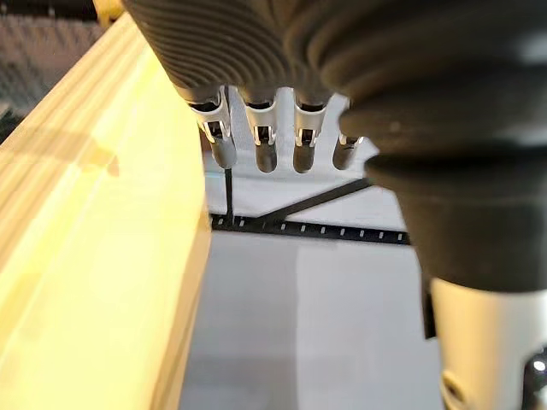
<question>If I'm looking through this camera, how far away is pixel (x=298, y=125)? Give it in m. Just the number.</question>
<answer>0.139</answer>
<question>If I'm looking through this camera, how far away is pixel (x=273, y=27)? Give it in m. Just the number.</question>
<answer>0.063</answer>
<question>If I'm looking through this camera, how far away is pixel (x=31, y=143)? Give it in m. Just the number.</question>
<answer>0.113</answer>
